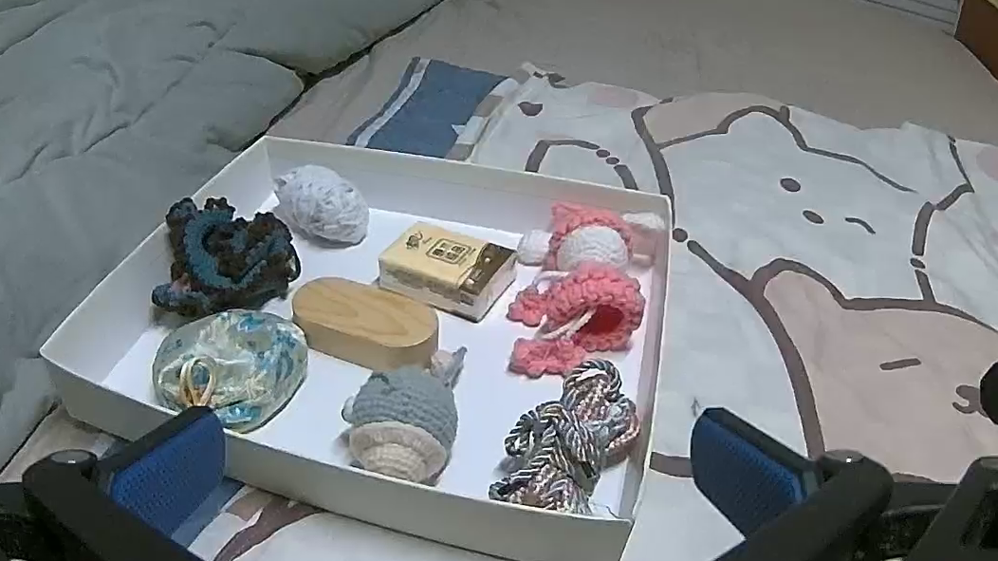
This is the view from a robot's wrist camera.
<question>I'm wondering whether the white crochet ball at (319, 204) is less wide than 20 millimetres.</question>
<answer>no</answer>
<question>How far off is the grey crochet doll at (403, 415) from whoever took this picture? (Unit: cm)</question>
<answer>31.0 centimetres</answer>
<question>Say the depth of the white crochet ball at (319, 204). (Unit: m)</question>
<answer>0.471 metres</answer>
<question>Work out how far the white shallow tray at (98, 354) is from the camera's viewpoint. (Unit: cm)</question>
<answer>37.0 centimetres</answer>
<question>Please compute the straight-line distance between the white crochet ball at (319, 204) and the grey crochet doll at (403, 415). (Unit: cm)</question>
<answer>20.4 centimetres</answer>
